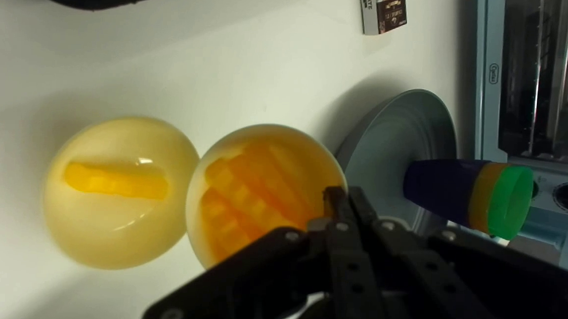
Depth comparison between point (546, 228) and the white-rimmed bowl near (318, 160): which is farther? Reply in plain English.
Between point (546, 228) and the white-rimmed bowl near (318, 160), the object deeper in the scene is point (546, 228).

I'd like the distance from the camera to the grey plate near (397, 139). Reply in plain English.
The camera is separated from the grey plate near (397, 139) by 42.6 centimetres.

So which is further, point (449, 203) or point (129, 240)? Reply in plain English.
When point (449, 203) and point (129, 240) are compared by camera distance, the farther is point (449, 203).

What is the distance between the camera and point (511, 80)? Reply in plain English.
In camera coordinates, point (511, 80) has a depth of 47.3 centimetres.

Who's closer to the camera, point (266, 82) or point (27, 310)? Reply in plain English.
In the depth comparison of point (266, 82) and point (27, 310), the closer one is point (27, 310).

How far away does point (168, 23) sit from the point where this was shot? Reply in plain English.
In this image, the depth of point (168, 23) is roughly 22.1 centimetres.

Could you tell me how far apart the white-rimmed bowl near (318, 160) and the grey plate near (397, 139) really are? Reply in plain English.
The actual distance between the white-rimmed bowl near (318, 160) and the grey plate near (397, 139) is close to 28.4 centimetres.

